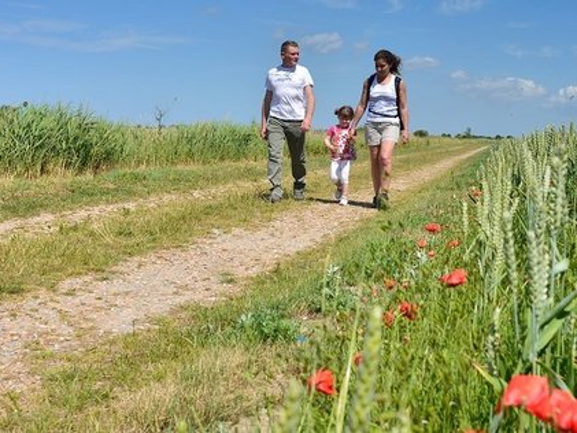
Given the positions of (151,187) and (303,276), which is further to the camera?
(151,187)

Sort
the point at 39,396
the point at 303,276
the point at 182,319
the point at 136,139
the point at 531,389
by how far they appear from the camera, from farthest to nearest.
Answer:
the point at 136,139 → the point at 303,276 → the point at 182,319 → the point at 39,396 → the point at 531,389

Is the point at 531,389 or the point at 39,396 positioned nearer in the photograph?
the point at 531,389

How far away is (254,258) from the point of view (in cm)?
696

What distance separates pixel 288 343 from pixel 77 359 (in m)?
1.16

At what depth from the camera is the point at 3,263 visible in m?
6.12

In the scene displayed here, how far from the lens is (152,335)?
441 centimetres

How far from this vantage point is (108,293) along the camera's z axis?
217 inches

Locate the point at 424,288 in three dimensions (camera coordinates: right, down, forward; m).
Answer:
(0.61, 0.32, 3.52)

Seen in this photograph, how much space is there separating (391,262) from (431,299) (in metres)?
2.13

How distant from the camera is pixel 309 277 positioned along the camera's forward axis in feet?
18.0

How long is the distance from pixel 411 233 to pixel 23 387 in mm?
3901

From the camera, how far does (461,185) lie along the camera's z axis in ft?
44.3

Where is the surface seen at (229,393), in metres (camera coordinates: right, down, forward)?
(-0.22, 0.65, 2.92)

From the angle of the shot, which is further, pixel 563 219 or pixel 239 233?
pixel 239 233

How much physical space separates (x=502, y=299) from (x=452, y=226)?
4110 mm

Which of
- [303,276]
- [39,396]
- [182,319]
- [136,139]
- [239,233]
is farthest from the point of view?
[136,139]

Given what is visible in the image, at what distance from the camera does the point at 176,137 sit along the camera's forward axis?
19514 millimetres

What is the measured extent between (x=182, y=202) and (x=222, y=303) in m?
5.46

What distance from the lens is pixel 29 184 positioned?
39.6 feet

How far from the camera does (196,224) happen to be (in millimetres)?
8560

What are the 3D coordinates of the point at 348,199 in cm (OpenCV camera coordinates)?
(91, -26, 1179)

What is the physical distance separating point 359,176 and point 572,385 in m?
15.9
